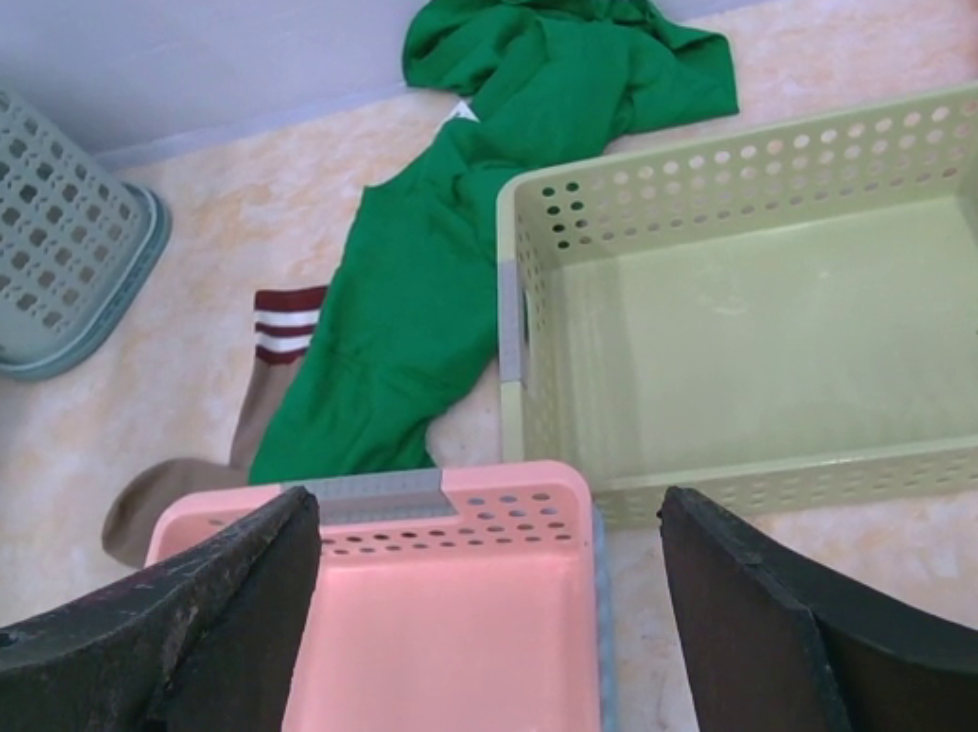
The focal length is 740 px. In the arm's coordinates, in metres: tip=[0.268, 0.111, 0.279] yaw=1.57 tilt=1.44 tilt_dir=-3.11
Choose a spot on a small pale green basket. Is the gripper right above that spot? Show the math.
Small pale green basket: pixel (812, 311)
Where the gripper would land: (617, 675)
Error right in the image ≈ 0.123 m
Error up in the image ≈ 0.218 m
Image right, in the arm's axes = (cos(yaw), sin(yaw)) = (cos(1.57), sin(1.57)) = (0.001, 1.000)
Image up, in the arm's axes = (-sin(yaw), cos(yaw)) = (-1.000, 0.001)
Move = error right × image right + error up × image up = 0.123 × (0.001, 1.000) + 0.218 × (-1.000, 0.001) = (-0.218, 0.123) m
Goal = tip + move = (0.268, 0.111) + (-0.218, 0.123) = (0.050, 0.234) m
Distance to move = √((-0.218)² + 0.123²) = 0.250 m
Lined up (within 0.02 m)? 0.250 ≥ 0.02, so no
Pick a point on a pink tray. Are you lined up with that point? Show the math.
Pink tray: pixel (443, 725)
Where the gripper would land: (617, 675)
Error right in the image ≈ -0.095 m
Error up in the image ≈ -0.005 m
Image right, in the arm's axes = (cos(yaw), sin(yaw)) = (cos(1.57), sin(1.57)) = (0.001, 1.000)
Image up, in the arm's axes = (-sin(yaw), cos(yaw)) = (-1.000, 0.001)
Move = error right × image right + error up × image up = -0.095 × (0.001, 1.000) + (-0.005) × (-1.000, 0.001) = (0.005, -0.095) m
Goal = tip + move = (0.268, 0.111) + (0.005, -0.095) = (0.273, 0.016) m
Distance to move = √(0.005² + (-0.095)²) = 0.095 m
Lined up (within 0.02 m)? 0.095 ≥ 0.02, so no
